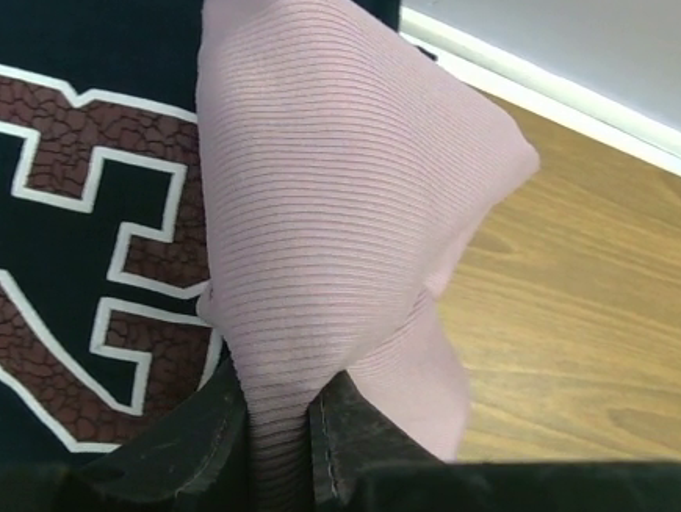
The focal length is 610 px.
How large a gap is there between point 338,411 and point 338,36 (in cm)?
7.8

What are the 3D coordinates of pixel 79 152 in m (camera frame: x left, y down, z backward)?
(0.083, -0.033, -0.192)

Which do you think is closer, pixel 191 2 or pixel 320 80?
pixel 320 80

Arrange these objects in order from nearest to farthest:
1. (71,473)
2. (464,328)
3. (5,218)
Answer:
(71,473)
(5,218)
(464,328)

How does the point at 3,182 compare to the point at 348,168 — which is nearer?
the point at 348,168

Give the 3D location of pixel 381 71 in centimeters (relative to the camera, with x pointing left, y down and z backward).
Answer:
(-0.9, -4.0, -13.6)

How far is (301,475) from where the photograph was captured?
0.349 feet

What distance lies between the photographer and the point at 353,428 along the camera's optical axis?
0.09 metres

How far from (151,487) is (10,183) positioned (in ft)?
0.51

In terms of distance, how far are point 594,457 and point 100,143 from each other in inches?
12.07

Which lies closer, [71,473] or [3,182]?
[71,473]

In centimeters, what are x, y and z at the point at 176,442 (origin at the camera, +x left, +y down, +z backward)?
(2.3, 2.6, -8.2)

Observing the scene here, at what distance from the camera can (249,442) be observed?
0.346ft

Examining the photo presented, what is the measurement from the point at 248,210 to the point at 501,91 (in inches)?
9.25

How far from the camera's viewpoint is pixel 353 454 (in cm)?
7.8

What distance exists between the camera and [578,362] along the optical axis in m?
0.33

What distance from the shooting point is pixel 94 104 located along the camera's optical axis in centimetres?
19.3

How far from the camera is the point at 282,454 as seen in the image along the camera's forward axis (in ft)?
0.35

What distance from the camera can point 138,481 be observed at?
67 mm

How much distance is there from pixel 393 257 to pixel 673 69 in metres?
0.24

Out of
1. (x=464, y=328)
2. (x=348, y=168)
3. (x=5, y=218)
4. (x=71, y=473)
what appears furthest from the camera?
(x=464, y=328)

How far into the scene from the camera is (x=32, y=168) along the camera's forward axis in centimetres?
18.7

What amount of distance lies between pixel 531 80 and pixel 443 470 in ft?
1.04
